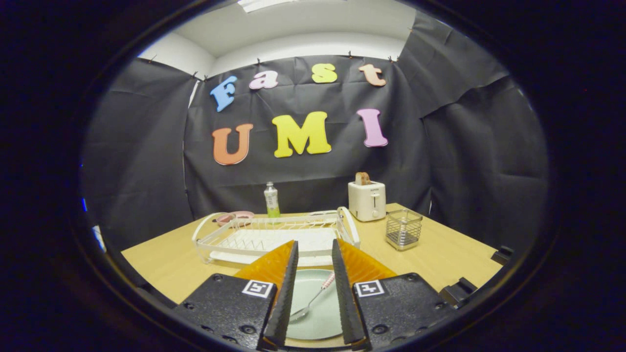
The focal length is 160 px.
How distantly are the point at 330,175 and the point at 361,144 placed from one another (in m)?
0.299

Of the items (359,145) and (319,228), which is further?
(359,145)

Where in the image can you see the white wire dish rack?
(274, 237)

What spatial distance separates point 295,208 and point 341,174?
36.4 cm

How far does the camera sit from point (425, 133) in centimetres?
90.9

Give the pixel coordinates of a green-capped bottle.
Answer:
(271, 199)

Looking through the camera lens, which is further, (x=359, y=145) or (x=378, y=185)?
(x=359, y=145)

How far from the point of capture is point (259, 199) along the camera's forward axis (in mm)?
911

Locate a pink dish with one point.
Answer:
[232, 215]

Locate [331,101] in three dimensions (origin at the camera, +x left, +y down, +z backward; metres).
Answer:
(-0.096, -0.610, -0.937)

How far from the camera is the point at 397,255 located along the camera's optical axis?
325 mm

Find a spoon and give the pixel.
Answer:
(313, 299)

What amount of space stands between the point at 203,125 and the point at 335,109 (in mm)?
975

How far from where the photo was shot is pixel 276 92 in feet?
2.995

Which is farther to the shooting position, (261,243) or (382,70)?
(382,70)

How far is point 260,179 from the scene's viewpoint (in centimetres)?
91.2

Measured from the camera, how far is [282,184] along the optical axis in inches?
36.25

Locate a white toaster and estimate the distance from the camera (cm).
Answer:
(366,200), 60.0 cm

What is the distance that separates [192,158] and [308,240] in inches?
41.14

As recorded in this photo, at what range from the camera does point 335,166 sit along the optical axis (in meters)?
0.935

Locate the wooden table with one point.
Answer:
[166, 263]

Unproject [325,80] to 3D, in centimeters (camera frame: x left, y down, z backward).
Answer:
(-6.1, -84.1, -93.1)

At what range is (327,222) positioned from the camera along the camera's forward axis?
599 mm
